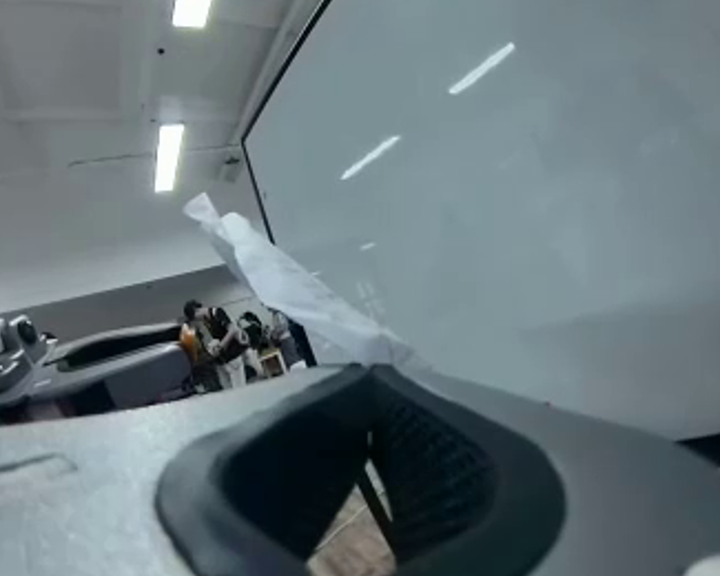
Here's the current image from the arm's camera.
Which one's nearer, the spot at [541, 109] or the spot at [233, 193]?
spot at [541, 109]

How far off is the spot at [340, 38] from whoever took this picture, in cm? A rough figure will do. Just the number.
51

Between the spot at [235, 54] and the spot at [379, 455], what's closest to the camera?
spot at [379, 455]

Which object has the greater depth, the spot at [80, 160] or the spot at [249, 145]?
spot at [80, 160]

